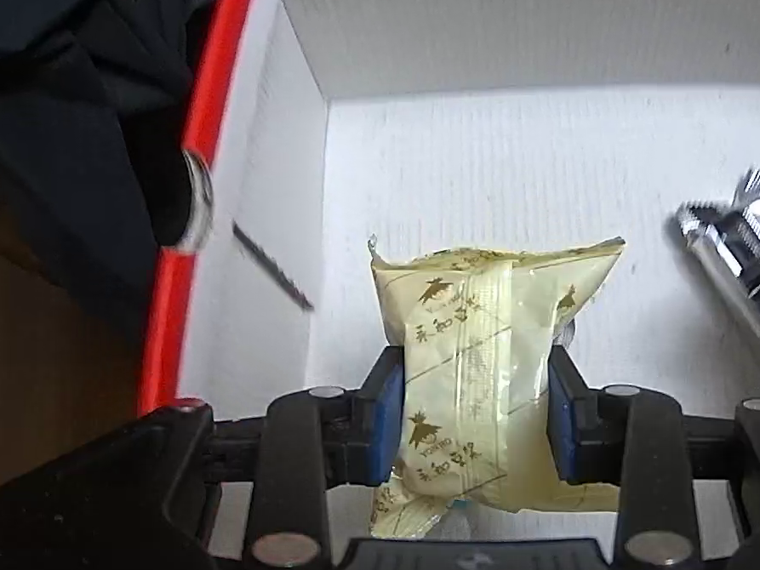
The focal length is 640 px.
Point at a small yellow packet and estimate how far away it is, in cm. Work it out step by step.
Pixel: (477, 321)
Endpoints: (497, 251), (497, 507)
Span in pixels = 507 - 251 = 256 px
True span: about 5.9 cm
Distance from the camera = focal length * true span / span in pixels = 640 * 5.9 / 256 = 14.8 cm
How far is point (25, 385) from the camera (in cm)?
98.4
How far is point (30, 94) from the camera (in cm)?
52.3
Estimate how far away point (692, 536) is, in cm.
6.1
